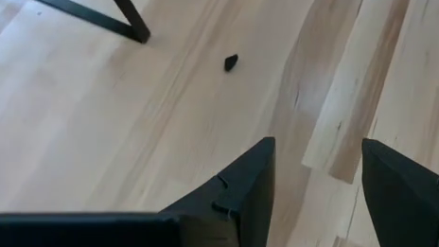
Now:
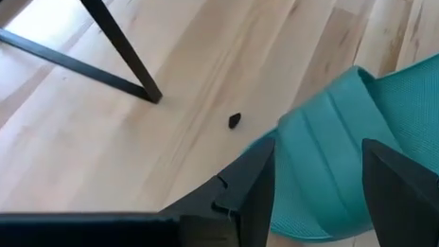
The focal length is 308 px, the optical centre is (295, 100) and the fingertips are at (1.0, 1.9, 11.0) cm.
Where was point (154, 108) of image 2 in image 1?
[142, 48]
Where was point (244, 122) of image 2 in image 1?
[241, 65]
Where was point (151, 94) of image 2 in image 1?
[139, 32]
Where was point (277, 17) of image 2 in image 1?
out of view
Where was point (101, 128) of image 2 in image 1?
[83, 68]
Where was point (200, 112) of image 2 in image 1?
[192, 53]
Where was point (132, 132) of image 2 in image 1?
[118, 72]
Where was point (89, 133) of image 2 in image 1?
[70, 74]
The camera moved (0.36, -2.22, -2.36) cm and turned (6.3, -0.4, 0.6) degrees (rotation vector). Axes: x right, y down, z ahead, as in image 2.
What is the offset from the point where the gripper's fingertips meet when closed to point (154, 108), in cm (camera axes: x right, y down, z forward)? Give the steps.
In image 1: (142, 48)
Lens distortion: small
Corrected for the turn = (142, 48) rotated by (-6.3, 0.4, -0.6) degrees = (146, 84)
Shift in y = 84 - 108 = -24 px
Pixels from centre = 84 - 100 = -16 px
Depth = (focal length × move down - pixels from centre × move ahead) / shift = (308 × (-2.22) - (-16) × (-2.36)) / (-24) = (-683.76 - 37.76) / (-24) = -721.52 / (-24) = 30.1 cm
Right of the camera = (x - centre x) × depth / focal length = (154 - 295) × 30.1 / 308 = -13.8 cm
Down from the camera = (y - centre y) × depth / focal length = (108 - 100) × 30.1 / 308 = 0.8 cm
Offset = (right, down, depth) - fingertips = (-13.8, 0.8, 30.1) - (1.0, 1.9, 11.0) = (-14.8, -1.1, 19.1) cm
Between the fingers? no
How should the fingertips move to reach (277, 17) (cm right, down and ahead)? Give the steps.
In image 1: out of view, so can't triangulate
Depth ≈ 35.0 cm
Right of the camera = (x - centre x) × depth / focal length = (277 - 295) × 35.0 / 308 = -2.0 cm
Down from the camera = (y - centre y) × depth / focal length = (17 - 100) × 35.0 / 308 = -9.4 cm
Offset = (right, down, depth) - fingertips = (-2.0, -9.4, 35.0) - (1.0, 1.9, 11.0) = (-3.0, -11.3, 24.0) cm
Between the fingers? no
